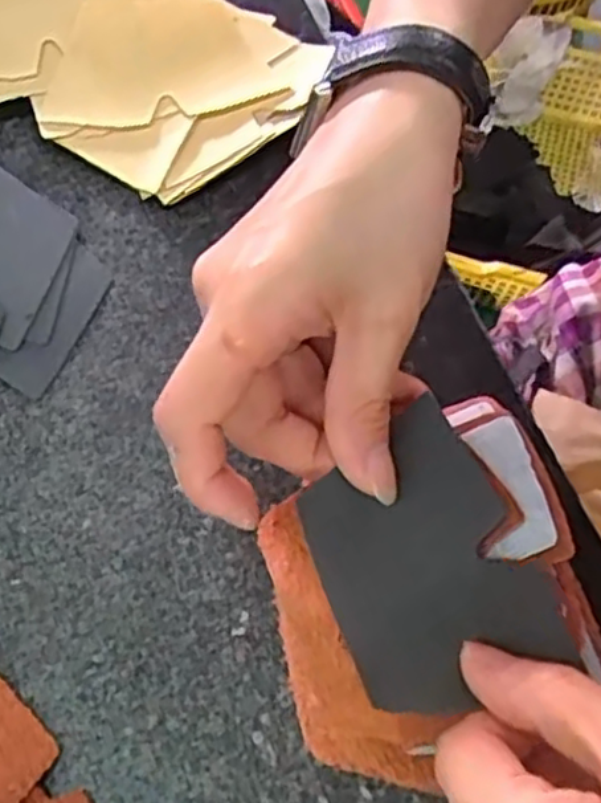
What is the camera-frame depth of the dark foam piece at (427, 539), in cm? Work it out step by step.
Opposite edges: (425, 394), (529, 658)
True span across the view ≈ 8.0 cm
Span in the image = √((529 − 425)² + (658 − 394)²) = 284 px
Focal length ≈ 850 px
Distance = focal length × true span / span in the image = 850 × 8.0 / 284 = 23.9 cm
